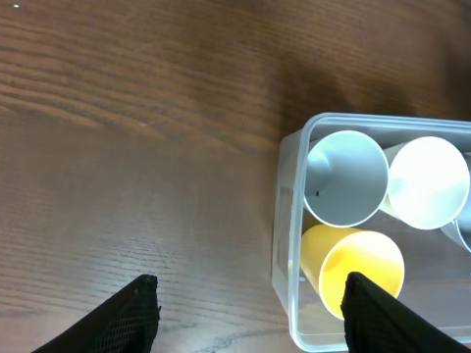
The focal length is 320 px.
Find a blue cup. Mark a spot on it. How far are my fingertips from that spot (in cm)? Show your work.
Where the fingertips would meet: at (241, 289), depth ≈ 9.5 cm
Blue cup: at (345, 178), depth ≈ 31.1 cm
Ahead = object depth − fingertip depth = 31.1 − 9.5 = 21.6 cm
Right of the fingertips ≈ 10.0 cm
Down from the fingertips ≈ -3.1 cm
Distance = √(ahead² + right² + down²) = √(21.6² + 10.0² + (-3.1)²) = 24.0 cm
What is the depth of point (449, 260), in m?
0.383
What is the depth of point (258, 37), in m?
0.324
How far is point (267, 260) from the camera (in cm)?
34.0
